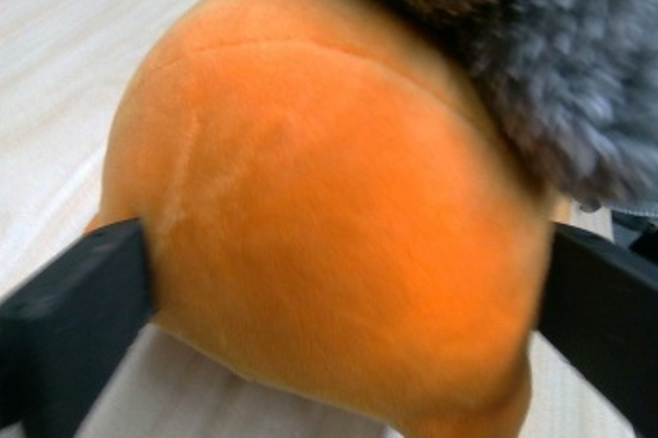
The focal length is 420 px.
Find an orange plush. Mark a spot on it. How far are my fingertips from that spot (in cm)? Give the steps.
Where the fingertips would meet: at (333, 236), depth ≈ 11.4 cm
Orange plush: at (320, 176), depth ≈ 6.9 cm
Ahead = object depth − fingertip depth = 6.9 − 11.4 = -4.5 cm
Right of the fingertips ≈ -0.6 cm
Down from the fingertips ≈ -1.3 cm
Distance = √(ahead² + right² + down²) = √((-4.5)² + (-0.6)² + (-1.3)²) = 4.7 cm
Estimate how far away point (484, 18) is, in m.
0.076
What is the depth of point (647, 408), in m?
0.063
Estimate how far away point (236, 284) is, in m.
0.079
